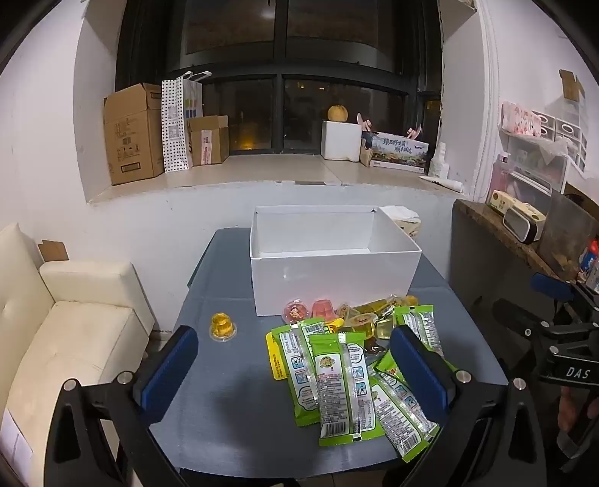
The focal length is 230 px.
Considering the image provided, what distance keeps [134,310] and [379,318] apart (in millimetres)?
844

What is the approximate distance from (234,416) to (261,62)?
125.0cm

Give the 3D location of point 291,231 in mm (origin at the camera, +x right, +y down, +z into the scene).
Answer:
(-18, -28, 533)

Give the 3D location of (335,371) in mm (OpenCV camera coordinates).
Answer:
(44, 154, 250)

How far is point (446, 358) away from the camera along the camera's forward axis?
0.30m

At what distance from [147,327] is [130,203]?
514 mm

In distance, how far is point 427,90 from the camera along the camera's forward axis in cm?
89.5

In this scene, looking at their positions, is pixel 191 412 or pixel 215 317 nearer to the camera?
pixel 191 412

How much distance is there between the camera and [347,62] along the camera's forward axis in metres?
0.88

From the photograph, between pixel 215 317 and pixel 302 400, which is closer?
pixel 302 400

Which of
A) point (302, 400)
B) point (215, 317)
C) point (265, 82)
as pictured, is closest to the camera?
point (302, 400)

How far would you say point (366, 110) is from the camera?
3.441ft

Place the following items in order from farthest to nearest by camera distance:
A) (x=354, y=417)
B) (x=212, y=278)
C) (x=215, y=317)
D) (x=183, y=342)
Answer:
(x=212, y=278) > (x=215, y=317) > (x=354, y=417) > (x=183, y=342)

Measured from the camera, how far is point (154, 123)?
0.67 m

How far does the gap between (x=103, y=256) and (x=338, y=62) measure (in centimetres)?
135.3

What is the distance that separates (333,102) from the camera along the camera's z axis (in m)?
1.02

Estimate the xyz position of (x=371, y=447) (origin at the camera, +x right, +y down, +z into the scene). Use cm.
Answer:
(8.9, 24.1, 18.8)

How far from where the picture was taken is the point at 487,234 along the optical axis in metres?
0.83

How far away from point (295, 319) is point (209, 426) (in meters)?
0.20

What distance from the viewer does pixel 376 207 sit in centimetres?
52.7

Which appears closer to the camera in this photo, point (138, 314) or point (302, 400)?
point (302, 400)

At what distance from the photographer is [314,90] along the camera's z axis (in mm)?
983

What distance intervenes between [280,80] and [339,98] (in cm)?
30.7
